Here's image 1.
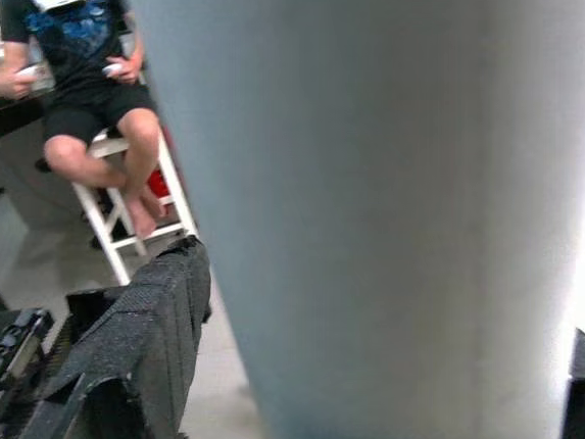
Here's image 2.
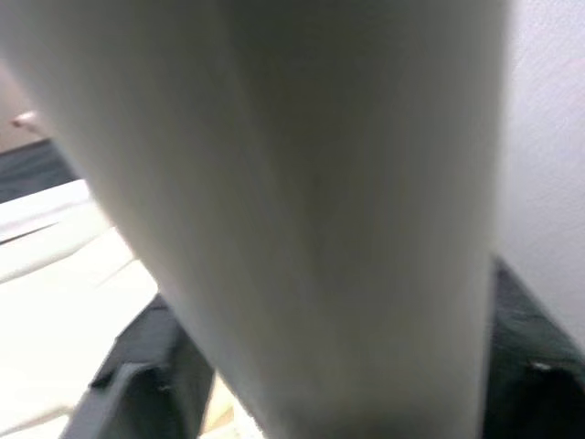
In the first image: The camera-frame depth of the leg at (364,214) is five centimetres.
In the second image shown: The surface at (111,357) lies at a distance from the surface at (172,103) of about five centimetres.
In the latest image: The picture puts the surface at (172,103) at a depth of four centimetres.
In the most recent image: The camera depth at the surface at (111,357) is six centimetres.
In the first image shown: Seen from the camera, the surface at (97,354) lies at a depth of six centimetres.
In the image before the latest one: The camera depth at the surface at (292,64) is four centimetres.
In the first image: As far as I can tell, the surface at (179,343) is eight centimetres from the camera.
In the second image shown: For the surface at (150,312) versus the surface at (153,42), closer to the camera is the surface at (153,42).
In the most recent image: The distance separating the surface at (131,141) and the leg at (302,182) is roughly two centimetres.
